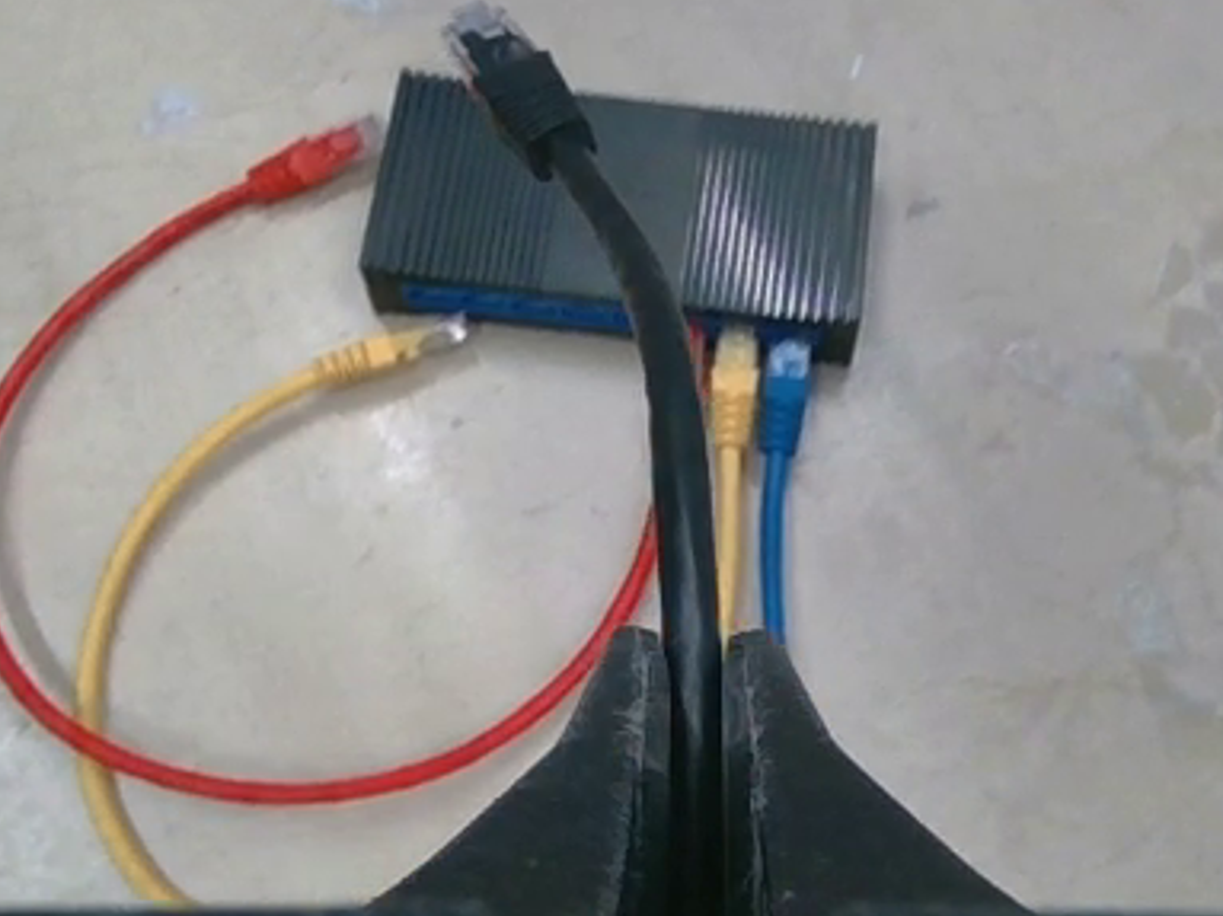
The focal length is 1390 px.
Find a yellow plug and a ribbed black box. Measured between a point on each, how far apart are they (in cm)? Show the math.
Yellow plug: pixel (384, 349), depth ≈ 38.8 cm
Ribbed black box: pixel (752, 186), depth ≈ 39.3 cm
Offset in the image plane ≈ 11.3 cm
Depth offset = 39.3 - 38.8 = 0.5 cm
Distance = √(offset in the image plane² + depth offset²) = √(11.3² + 0.5²) = 11.3 cm
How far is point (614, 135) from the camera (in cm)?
39.7
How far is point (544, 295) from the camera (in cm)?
38.4
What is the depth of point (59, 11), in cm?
43.5
